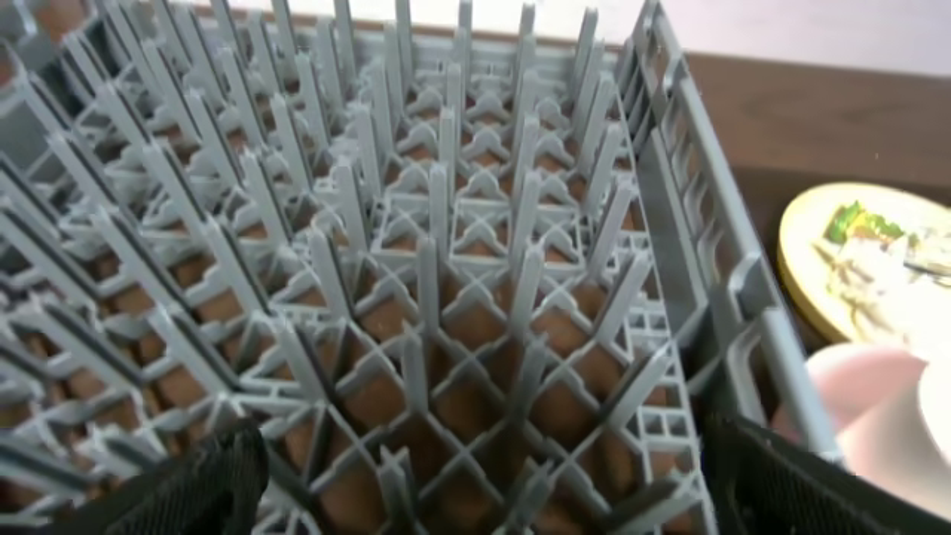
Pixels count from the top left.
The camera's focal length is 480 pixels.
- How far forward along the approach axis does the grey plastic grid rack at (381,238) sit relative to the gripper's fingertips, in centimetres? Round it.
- Looking down the gripper's axis, the fingertips are behind the grey plastic grid rack by 24 cm.
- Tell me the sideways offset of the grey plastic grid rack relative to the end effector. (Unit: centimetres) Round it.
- The lateral move that lines the hand up with the grey plastic grid rack is 7 cm to the left.
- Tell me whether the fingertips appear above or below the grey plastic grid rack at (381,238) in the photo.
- The fingertips appear below the grey plastic grid rack at (381,238) in the photo.
